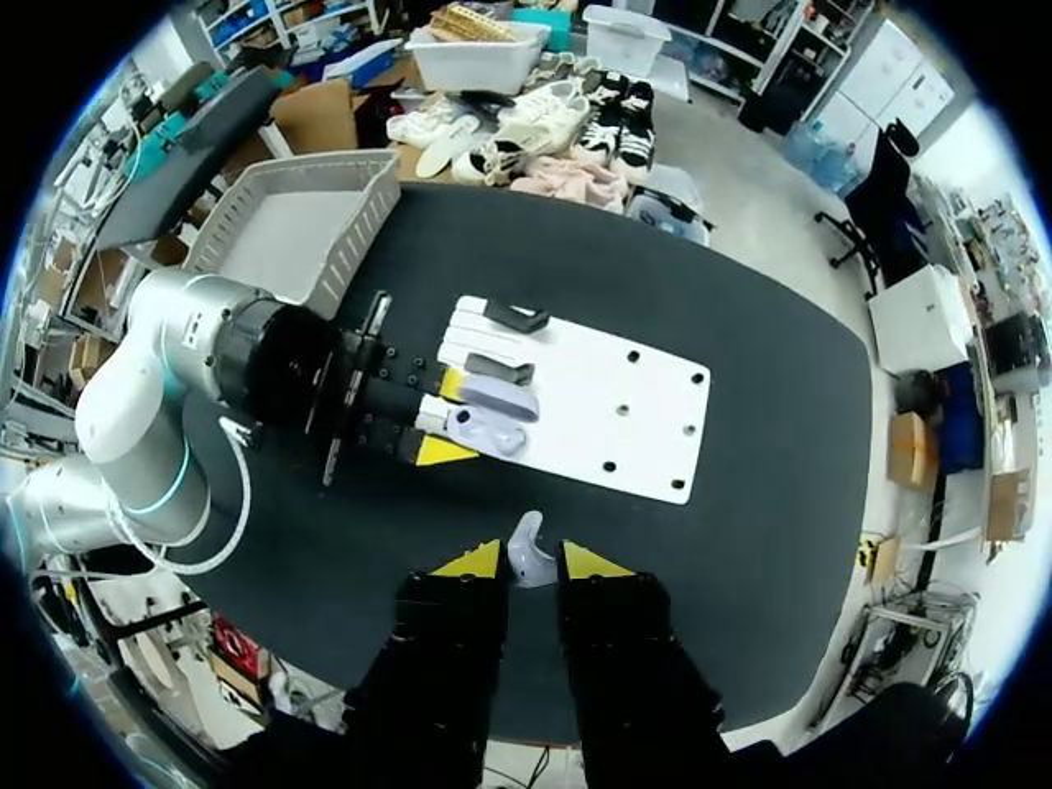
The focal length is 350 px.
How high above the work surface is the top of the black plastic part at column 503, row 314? about 36 mm
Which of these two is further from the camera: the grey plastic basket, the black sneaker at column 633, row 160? the black sneaker
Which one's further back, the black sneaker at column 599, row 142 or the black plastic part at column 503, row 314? the black sneaker
